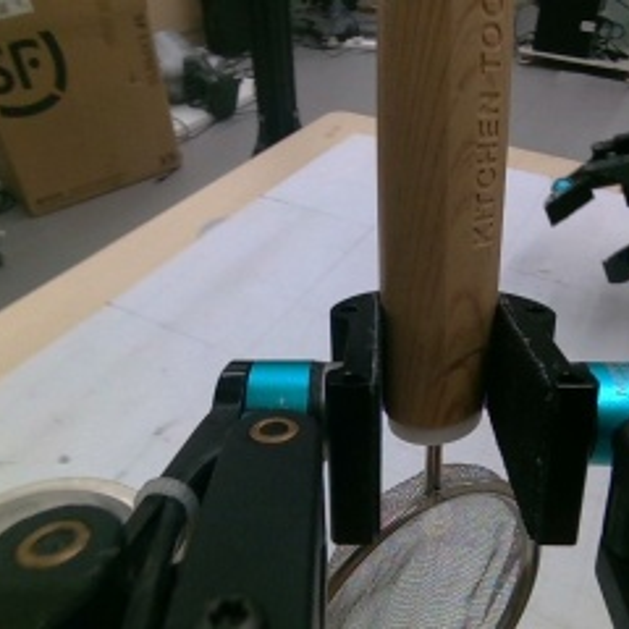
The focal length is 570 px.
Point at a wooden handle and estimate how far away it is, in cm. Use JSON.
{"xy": [446, 38], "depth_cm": 8.2}
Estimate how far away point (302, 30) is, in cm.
333.8
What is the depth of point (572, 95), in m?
2.84
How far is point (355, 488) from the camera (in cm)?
7.5
